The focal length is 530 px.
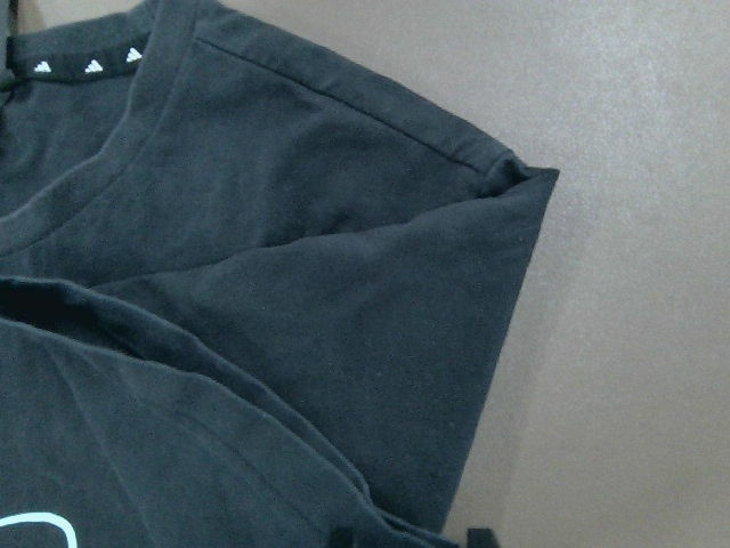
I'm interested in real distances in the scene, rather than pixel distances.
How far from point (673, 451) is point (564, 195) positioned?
0.283 ft

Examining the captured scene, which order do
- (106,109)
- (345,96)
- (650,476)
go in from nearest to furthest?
(650,476), (345,96), (106,109)

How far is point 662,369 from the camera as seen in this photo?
6.45 inches

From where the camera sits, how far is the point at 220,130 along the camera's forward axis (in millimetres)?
200

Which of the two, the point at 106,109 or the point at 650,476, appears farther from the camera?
the point at 106,109

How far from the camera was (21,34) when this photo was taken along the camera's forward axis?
221 mm

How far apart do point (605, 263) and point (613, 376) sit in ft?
0.12

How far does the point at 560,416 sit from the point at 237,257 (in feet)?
0.40

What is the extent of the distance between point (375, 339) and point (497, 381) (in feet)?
0.14

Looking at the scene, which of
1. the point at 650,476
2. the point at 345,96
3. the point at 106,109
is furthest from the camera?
the point at 106,109

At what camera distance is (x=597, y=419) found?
0.543ft

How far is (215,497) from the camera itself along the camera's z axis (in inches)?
6.82

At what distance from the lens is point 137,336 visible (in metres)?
0.19

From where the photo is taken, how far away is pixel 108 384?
187 mm

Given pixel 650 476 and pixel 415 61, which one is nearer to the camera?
pixel 650 476

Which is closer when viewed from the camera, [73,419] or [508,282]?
[508,282]

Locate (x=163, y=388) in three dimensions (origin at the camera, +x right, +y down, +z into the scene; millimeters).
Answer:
(-67, 39, 175)

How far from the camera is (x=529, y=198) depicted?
0.554 ft

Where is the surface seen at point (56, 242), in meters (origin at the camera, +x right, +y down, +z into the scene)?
(-0.122, -0.012, 0.207)

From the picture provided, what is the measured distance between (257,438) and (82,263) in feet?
0.33

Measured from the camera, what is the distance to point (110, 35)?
0.702 feet

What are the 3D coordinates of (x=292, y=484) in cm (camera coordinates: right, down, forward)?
(-2.3, 6.5, 16.2)

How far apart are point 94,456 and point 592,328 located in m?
0.18
